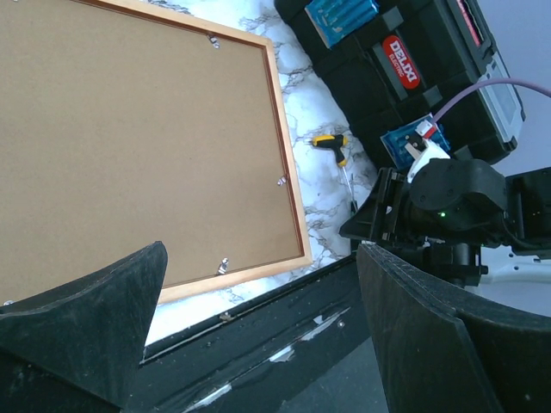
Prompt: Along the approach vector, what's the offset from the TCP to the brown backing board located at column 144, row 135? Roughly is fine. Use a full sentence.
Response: The approach-axis offset between the TCP and the brown backing board located at column 144, row 135 is 22 centimeters.

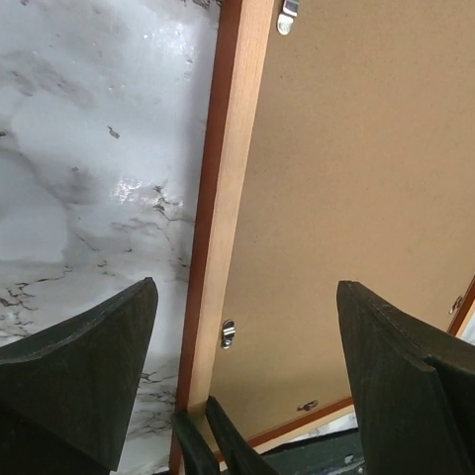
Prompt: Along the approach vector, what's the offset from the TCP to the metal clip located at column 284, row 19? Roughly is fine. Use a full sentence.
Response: The approach-axis offset between the TCP and the metal clip located at column 284, row 19 is 10 centimeters.

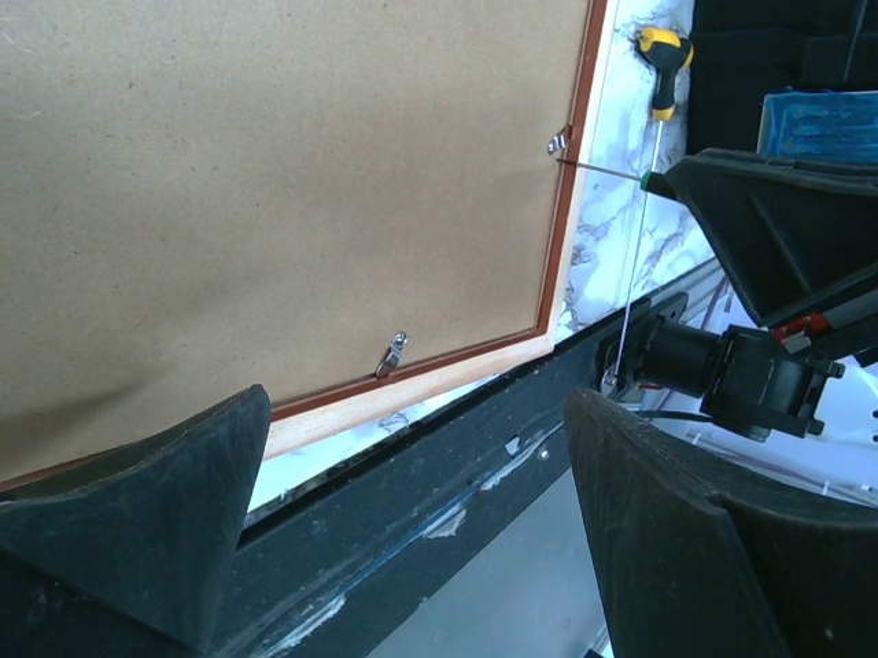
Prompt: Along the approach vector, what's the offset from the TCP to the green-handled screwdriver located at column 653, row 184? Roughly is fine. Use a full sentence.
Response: The approach-axis offset between the TCP and the green-handled screwdriver located at column 653, row 184 is 15 centimeters.

